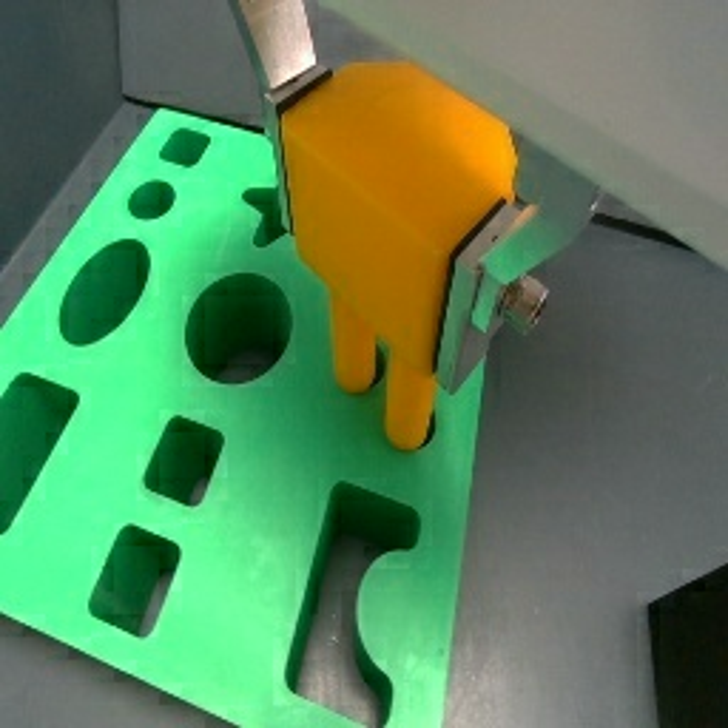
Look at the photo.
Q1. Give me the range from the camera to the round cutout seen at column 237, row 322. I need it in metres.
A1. 0.25 metres

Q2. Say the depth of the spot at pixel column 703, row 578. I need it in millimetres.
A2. 185 millimetres

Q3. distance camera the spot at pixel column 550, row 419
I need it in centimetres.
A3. 26 centimetres

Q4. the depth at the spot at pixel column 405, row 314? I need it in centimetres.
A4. 13 centimetres

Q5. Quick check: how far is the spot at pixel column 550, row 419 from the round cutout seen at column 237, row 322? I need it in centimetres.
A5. 19 centimetres

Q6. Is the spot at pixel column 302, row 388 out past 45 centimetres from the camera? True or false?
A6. False

